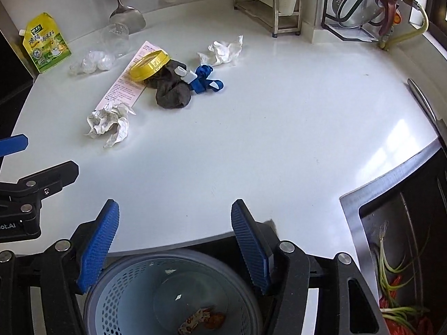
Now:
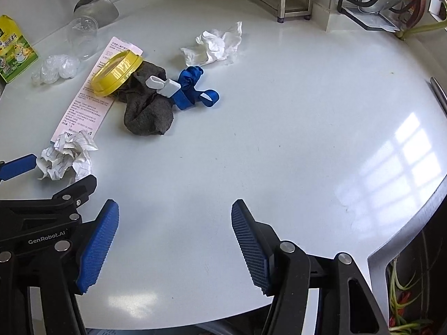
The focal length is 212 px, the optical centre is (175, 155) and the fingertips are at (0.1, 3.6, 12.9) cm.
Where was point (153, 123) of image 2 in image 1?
[177, 98]
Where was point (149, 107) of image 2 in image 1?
[175, 88]
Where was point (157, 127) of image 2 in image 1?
[180, 100]
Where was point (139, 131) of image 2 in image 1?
[166, 104]
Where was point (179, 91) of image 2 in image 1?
[196, 79]
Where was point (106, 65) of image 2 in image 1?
[140, 61]
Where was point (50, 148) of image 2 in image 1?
[98, 111]
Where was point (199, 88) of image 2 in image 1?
[210, 78]
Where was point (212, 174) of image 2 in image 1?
[217, 132]
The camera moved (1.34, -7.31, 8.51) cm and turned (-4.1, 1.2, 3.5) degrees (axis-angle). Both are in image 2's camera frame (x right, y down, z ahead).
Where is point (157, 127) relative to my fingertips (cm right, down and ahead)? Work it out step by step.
In image 1: (180, 100)
Lens distortion: small
With the camera's turn undone = (180, 100) rotated by (4.1, -1.2, -3.5) degrees = (172, 83)
Shift in y = 83 - 127 = -44 px
Pixels from centre = 83 - 155 = -72 px
Depth = (focal length * move down - pixels from centre * move ahead) / shift = (212 * (-7.31) - (-72) * 8.51) / (-44) = (-1549.72 - (-612.72)) / (-44) = -937 / (-44) = 21.3 cm
Right of the camera = (x - centre x) * depth / focal length = (157 - 175) * 21.3 / 212 = -1.8 cm
Down from the camera = (y - centre y) * depth / focal length = (127 - 155) * 21.3 / 212 = -2.8 cm
Offset = (right, down, depth) - fingertips = (-1.8, -2.8, 21.3) - (0.1, 3.6, 12.9) = (-1.9, -6.4, 8.4) cm
If I closed now, would that point be between the fingertips? no
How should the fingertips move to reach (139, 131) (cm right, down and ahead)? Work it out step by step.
In image 1: (166, 104)
Lens distortion: small
With the camera's turn undone = (166, 104) rotated by (4.1, -1.2, -3.5) degrees = (158, 88)
Shift in y = 88 - 131 = -43 px
Pixels from centre = 88 - 155 = -67 px
Depth = (focal length * move down - pixels from centre * move ahead) / shift = (212 * (-7.31) - (-67) * 8.51) / (-43) = (-1549.72 - (-570.17)) / (-43) = -979.55 / (-43) = 22.8 cm
Right of the camera = (x - centre x) * depth / focal length = (139 - 175) * 22.8 / 212 = -3.9 cm
Down from the camera = (y - centre y) * depth / focal length = (131 - 155) * 22.8 / 212 = -2.6 cm
Offset = (right, down, depth) - fingertips = (-3.9, -2.6, 22.8) - (0.1, 3.6, 12.9) = (-4.0, -6.2, 9.9) cm
If I closed now, would that point be between the fingertips? no
